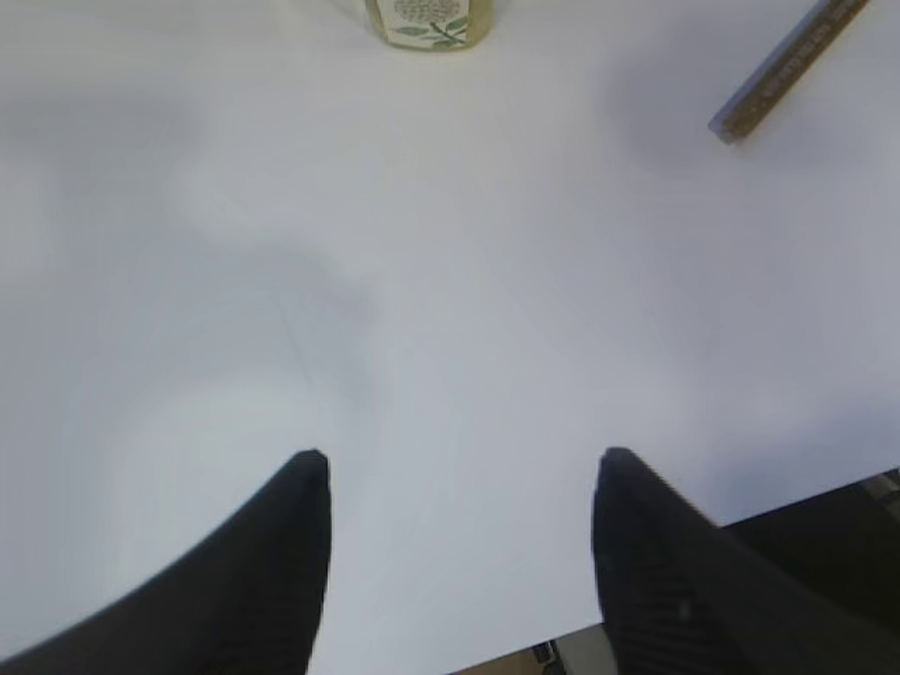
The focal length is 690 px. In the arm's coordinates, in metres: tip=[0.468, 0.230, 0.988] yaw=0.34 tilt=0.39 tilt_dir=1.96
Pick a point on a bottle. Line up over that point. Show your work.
Bottle: pixel (411, 24)
Where the gripper would land: (465, 391)
Error right in the image ≈ -0.025 m
Error up in the image ≈ 0.164 m
Image right, in the arm's axes = (cos(yaw), sin(yaw)) = (cos(0.34), sin(0.34)) = (0.943, 0.333)
Image up, in the arm's axes = (-sin(yaw), cos(yaw)) = (-0.333, 0.943)
Move = error right × image right + error up × image up = -0.025 × (0.943, 0.333) + 0.164 × (-0.333, 0.943) = (-0.078, 0.146) m
New position = tip + move = (0.468, 0.230) + (-0.078, 0.146) = (0.390, 0.376) m
Length of the move = √((-0.078)² + 0.146²) = 0.166 m
Lined up already (within 0.02 m)? 0.166 ≥ 0.02, so no
